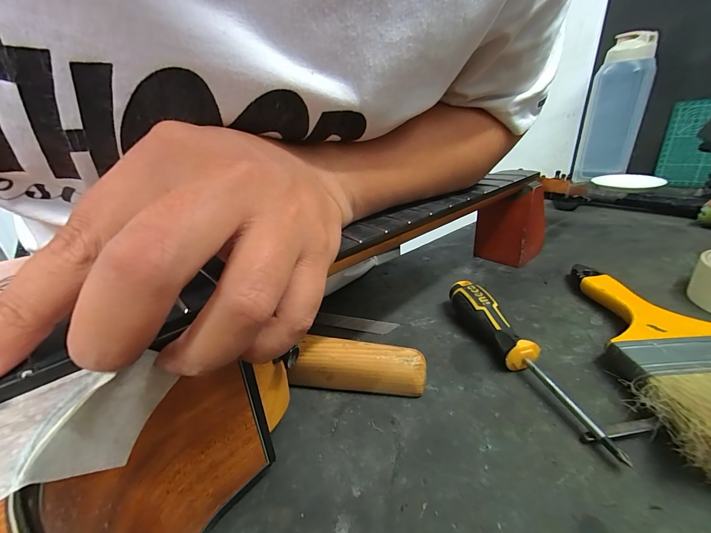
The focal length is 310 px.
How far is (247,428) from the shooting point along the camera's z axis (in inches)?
5.84

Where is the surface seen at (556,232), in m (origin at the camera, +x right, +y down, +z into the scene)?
(0.294, -0.049, 0.449)

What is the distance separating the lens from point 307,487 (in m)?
0.166

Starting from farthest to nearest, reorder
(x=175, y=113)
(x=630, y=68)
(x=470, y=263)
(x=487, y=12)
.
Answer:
(x=630, y=68)
(x=470, y=263)
(x=487, y=12)
(x=175, y=113)

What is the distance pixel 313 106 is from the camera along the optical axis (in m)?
0.143

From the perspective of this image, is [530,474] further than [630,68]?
No

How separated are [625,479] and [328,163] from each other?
0.225 metres

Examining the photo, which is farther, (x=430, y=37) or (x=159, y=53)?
(x=430, y=37)

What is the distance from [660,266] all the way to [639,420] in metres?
0.244

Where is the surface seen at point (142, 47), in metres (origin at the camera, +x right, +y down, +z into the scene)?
(-0.078, -0.080, 0.113)

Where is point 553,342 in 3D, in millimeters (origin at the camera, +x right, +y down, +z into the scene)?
(160, 62, 248)

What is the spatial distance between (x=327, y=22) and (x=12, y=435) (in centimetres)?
17.1

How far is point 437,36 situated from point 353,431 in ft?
0.732

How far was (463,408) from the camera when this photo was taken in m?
0.202

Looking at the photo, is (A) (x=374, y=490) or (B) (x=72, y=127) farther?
(A) (x=374, y=490)

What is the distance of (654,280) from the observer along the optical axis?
1.050ft

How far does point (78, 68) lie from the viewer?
11.4 centimetres

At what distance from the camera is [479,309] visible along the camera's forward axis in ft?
0.840

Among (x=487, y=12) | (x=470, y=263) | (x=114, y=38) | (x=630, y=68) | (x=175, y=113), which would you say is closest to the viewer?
(x=114, y=38)

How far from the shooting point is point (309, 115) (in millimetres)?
147

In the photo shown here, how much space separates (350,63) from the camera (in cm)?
14.0

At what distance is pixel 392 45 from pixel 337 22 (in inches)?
1.05

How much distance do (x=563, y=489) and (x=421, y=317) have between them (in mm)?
160
